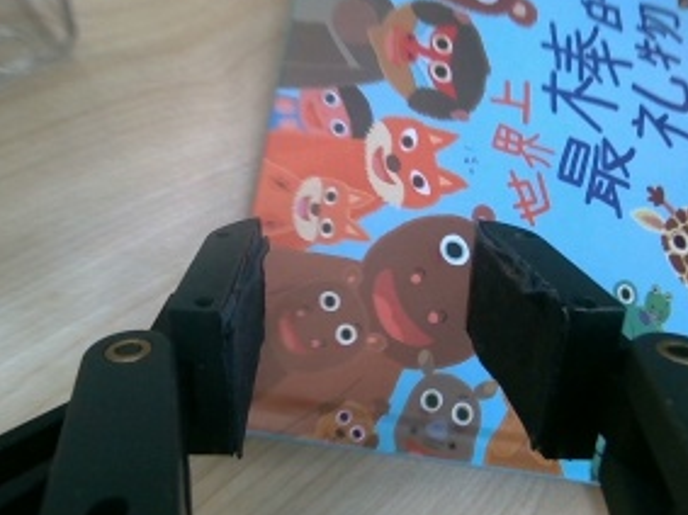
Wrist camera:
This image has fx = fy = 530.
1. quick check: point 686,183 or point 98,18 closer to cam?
Should be point 98,18.
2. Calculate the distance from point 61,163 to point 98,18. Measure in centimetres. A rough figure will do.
About 5 cm, straight-line.
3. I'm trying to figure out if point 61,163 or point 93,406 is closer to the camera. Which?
Point 93,406 is closer.
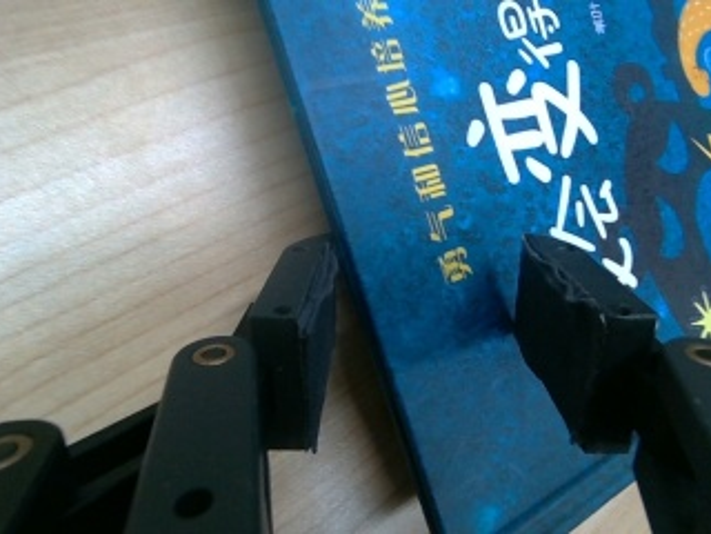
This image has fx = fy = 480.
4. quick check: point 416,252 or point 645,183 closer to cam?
Should be point 416,252.
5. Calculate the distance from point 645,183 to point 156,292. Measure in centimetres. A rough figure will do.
About 14 cm, straight-line.
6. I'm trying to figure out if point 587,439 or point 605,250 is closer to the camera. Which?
Point 587,439 is closer.
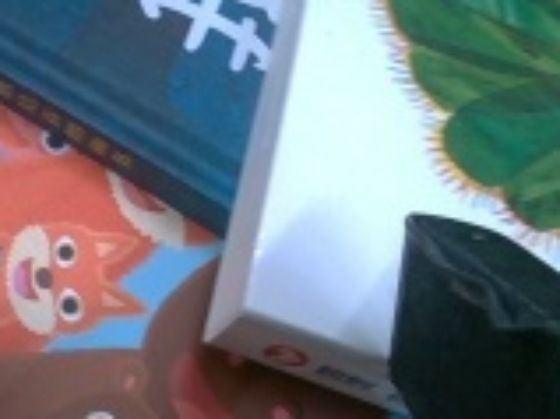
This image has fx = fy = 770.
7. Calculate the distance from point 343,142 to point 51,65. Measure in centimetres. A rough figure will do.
About 5 cm, straight-line.
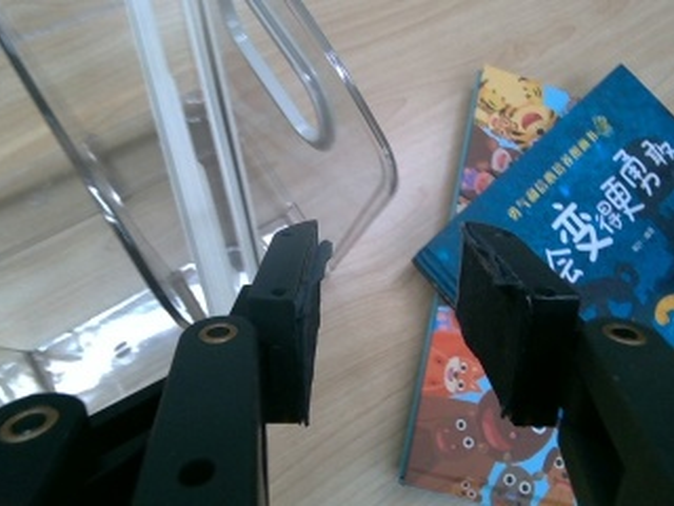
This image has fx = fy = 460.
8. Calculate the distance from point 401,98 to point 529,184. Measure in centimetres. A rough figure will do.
About 10 cm, straight-line.
